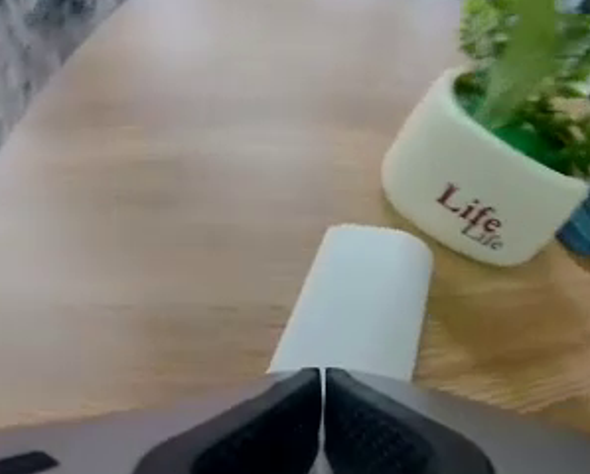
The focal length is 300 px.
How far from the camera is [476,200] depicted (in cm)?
13.9

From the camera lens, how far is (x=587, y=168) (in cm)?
11.5

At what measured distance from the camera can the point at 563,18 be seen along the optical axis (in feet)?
0.268

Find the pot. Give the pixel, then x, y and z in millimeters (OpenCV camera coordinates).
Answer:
(482,198), at (97, -20, 136)

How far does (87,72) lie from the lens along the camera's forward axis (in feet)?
0.765

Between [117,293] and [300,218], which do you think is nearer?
[117,293]

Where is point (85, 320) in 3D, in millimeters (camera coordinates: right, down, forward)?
(-103, 41, 131)

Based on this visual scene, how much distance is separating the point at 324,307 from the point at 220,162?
0.380 ft

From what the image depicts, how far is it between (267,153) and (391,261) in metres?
0.112

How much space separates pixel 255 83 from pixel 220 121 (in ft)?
0.193

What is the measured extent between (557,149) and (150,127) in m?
0.266

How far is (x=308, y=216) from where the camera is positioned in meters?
0.175

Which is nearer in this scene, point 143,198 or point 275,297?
point 275,297

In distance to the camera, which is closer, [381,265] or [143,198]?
[381,265]

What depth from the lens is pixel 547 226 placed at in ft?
0.437

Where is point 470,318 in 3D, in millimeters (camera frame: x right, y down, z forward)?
(99, 48, 150)

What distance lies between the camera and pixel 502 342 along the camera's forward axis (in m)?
0.143

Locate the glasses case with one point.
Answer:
[364,289]

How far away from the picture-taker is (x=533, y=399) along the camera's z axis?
12.5 cm
